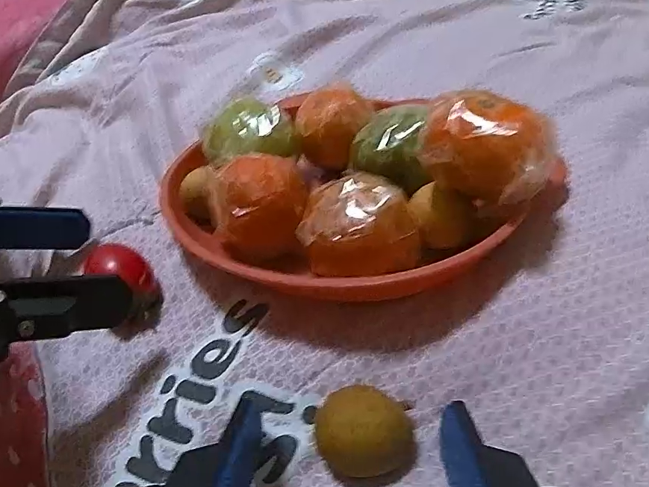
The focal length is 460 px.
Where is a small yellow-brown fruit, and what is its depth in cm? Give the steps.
Pixel: (365, 432)
Opposite edges: (315, 448), (412, 422)
Size in pixels = sqrt((412 - 315)^2 + (448 - 422)^2) = 100 px
Real size ≈ 2.6 cm
Depth = focal length * real size / size in pixels = 460 * 2.6 / 100 = 12.0 cm
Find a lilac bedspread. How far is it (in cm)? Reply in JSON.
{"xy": [618, 270], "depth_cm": 13.6}
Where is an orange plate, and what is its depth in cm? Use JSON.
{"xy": [356, 281], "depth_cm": 12.4}
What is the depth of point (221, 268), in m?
0.139
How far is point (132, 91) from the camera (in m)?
0.261
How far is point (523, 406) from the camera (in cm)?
11.9
